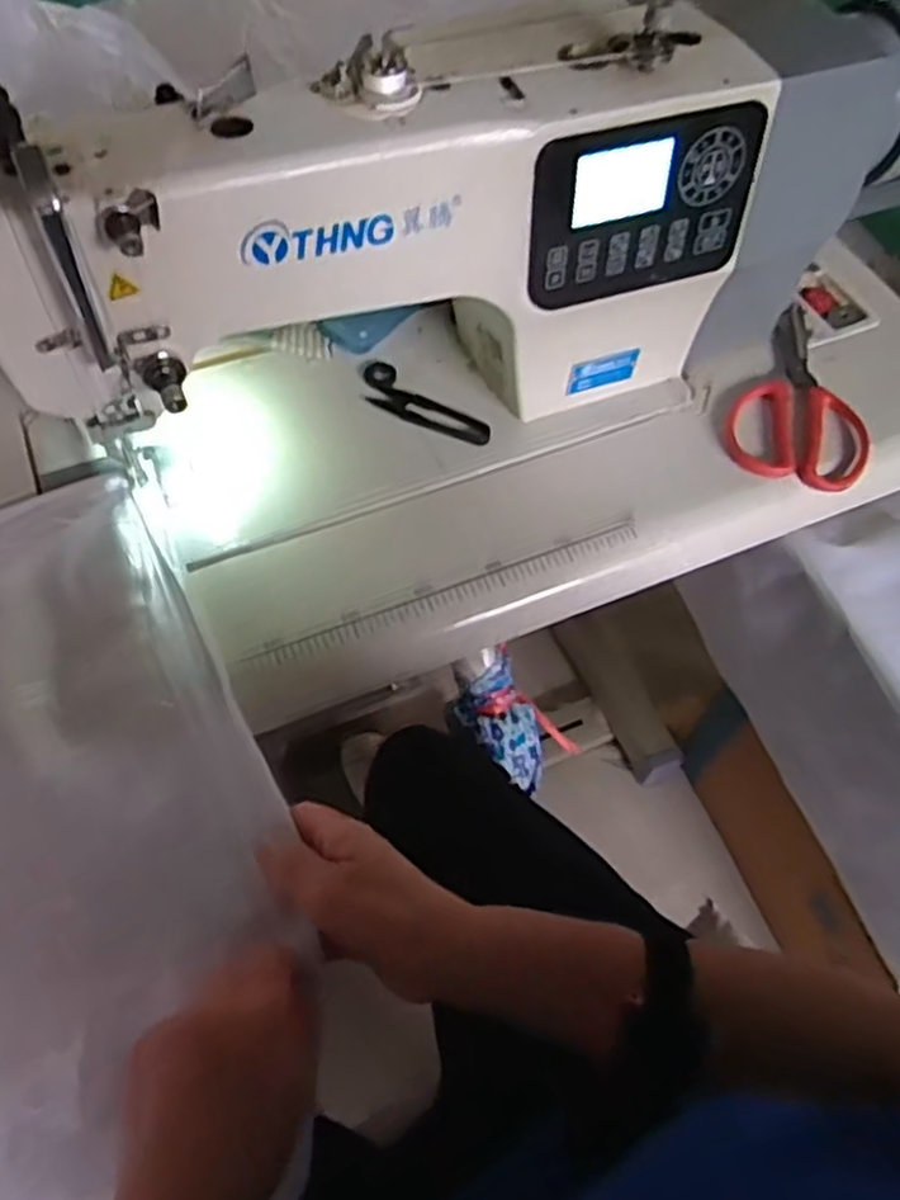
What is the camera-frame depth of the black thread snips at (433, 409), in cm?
64.3
